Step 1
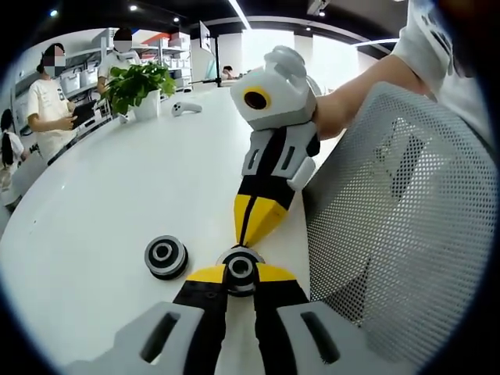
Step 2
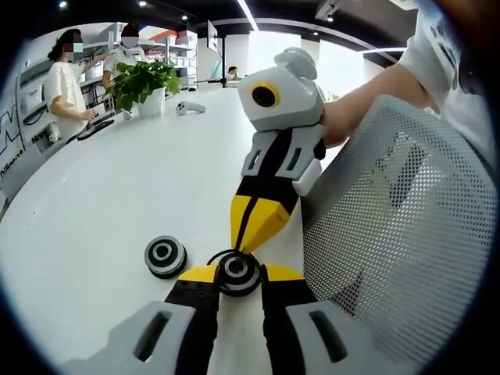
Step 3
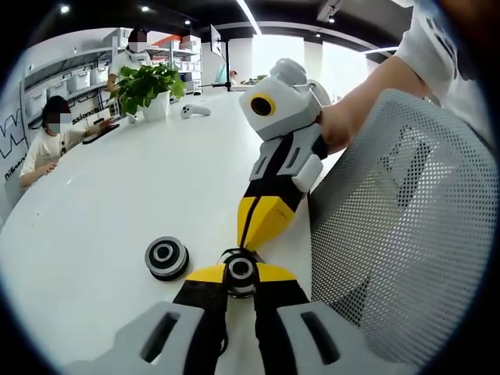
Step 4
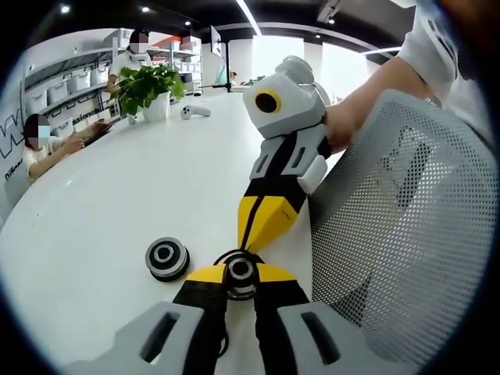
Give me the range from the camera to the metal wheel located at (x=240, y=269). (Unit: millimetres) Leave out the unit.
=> 124
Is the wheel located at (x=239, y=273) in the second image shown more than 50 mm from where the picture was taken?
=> yep
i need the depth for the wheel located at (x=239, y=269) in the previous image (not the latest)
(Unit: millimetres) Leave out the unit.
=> 124
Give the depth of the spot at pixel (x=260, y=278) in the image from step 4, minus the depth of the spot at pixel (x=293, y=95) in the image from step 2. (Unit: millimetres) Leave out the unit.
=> -27
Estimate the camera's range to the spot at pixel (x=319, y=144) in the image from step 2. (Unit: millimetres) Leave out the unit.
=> 138
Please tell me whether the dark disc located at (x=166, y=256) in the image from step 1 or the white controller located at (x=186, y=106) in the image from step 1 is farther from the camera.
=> white controller
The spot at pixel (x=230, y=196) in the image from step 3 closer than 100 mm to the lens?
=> nope
